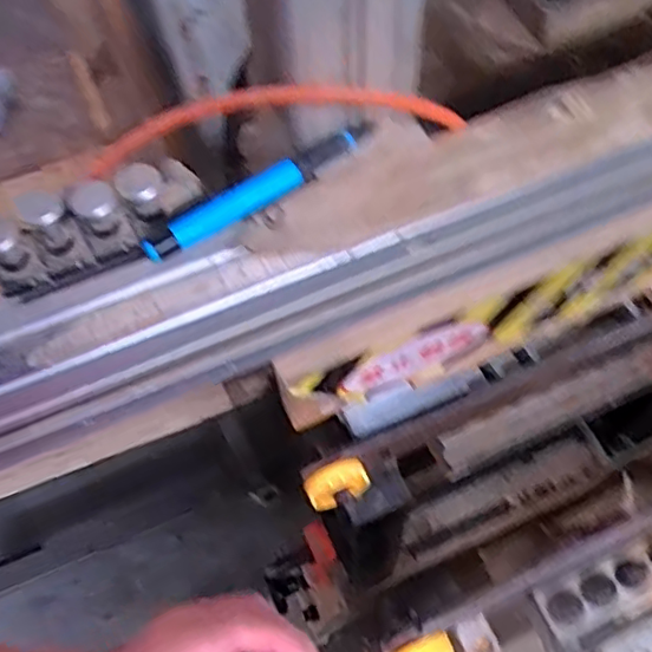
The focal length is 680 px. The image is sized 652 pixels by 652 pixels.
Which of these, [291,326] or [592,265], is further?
[592,265]

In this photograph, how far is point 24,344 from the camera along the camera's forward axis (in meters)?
0.285

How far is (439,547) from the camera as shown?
94.0 cm

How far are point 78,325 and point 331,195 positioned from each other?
0.127 meters

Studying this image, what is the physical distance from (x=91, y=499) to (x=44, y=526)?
10.9 centimetres

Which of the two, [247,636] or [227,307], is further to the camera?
[247,636]

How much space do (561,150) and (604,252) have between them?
13.8cm

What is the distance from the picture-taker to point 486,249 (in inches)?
14.74

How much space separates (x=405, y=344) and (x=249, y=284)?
0.155m

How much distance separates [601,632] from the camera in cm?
56.2

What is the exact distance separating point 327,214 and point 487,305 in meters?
0.162

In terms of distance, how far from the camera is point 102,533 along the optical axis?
1.270 meters

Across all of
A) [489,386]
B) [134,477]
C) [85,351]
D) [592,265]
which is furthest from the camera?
[134,477]

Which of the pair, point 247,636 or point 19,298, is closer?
point 19,298

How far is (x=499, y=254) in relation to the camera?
1.274ft

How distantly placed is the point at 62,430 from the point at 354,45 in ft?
0.753

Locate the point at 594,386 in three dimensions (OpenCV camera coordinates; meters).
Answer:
(0.268, 0.061, 0.676)

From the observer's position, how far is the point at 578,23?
661mm

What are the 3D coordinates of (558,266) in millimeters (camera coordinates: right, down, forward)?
(150, -38, 436)

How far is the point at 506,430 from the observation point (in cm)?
65.9

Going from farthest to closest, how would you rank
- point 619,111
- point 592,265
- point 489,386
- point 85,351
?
point 489,386
point 592,265
point 619,111
point 85,351

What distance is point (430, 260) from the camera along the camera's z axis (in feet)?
1.171

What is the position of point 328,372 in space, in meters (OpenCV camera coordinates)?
(0.002, 0.029, 0.415)
